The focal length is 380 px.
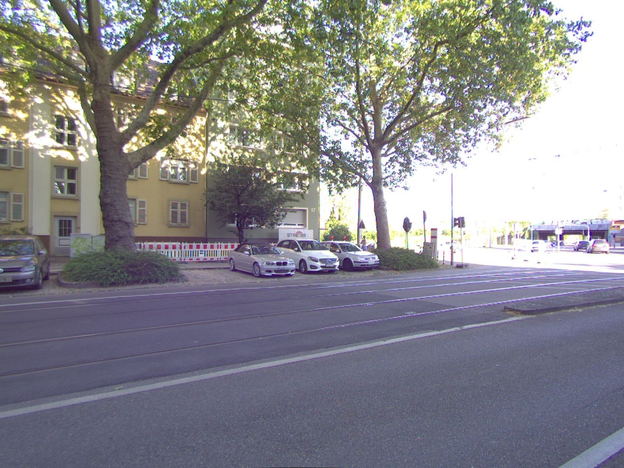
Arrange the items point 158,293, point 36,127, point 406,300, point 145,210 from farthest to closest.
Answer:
point 145,210 > point 36,127 > point 158,293 > point 406,300

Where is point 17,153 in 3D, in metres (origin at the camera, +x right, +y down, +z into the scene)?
(-16.86, -4.41, 21.57)

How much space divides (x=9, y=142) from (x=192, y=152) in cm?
1046

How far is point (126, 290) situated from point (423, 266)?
15139mm

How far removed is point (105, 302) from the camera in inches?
322

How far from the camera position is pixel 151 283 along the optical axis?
502 inches

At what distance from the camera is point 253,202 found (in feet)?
79.1

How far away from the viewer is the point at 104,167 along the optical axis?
1375 centimetres

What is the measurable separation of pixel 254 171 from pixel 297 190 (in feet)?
13.0

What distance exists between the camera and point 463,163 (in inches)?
923

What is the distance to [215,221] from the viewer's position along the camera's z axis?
91.3 ft

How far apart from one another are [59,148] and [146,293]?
18203 mm

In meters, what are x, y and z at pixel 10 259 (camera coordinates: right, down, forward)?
(-8.65, 0.71, 10.76)

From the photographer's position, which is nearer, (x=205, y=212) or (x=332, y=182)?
(x=332, y=182)

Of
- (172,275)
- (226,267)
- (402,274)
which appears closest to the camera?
(172,275)

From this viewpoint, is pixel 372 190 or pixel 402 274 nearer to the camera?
pixel 402 274

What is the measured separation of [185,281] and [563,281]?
13.0 meters

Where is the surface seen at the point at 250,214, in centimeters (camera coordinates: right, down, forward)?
(-416, -128, 2573)

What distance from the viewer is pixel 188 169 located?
27171mm

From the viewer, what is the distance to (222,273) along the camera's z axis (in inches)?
613

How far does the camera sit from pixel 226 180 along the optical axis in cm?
2416

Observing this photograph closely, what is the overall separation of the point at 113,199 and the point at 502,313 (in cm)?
1286

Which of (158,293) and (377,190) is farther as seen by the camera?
(377,190)
